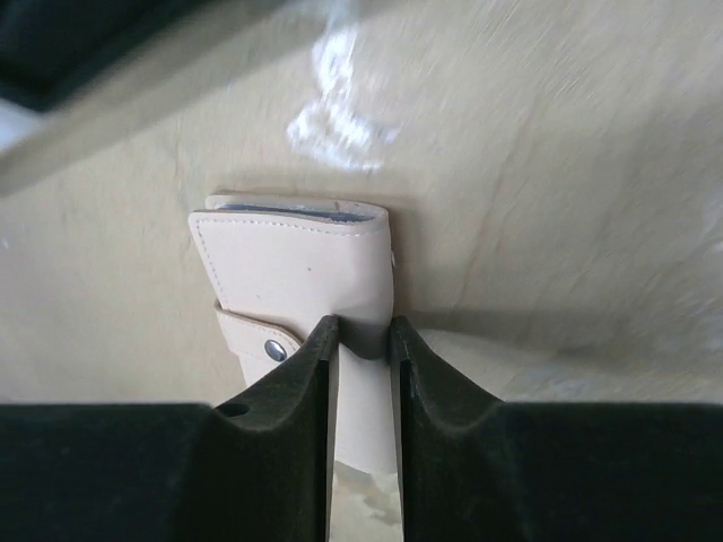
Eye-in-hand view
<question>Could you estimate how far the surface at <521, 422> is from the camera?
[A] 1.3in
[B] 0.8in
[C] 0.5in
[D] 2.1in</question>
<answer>[A]</answer>
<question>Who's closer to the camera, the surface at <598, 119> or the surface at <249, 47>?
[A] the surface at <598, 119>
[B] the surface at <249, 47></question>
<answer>[A]</answer>
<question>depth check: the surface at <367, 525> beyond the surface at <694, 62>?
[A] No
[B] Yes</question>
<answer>[B]</answer>
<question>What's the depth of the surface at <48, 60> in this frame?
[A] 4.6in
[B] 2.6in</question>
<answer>[A]</answer>
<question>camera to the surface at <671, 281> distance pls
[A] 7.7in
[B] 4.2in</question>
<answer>[B]</answer>
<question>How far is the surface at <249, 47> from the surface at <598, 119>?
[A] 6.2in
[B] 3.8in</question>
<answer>[B]</answer>
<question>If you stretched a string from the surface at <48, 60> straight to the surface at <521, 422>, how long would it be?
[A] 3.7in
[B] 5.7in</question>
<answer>[B]</answer>
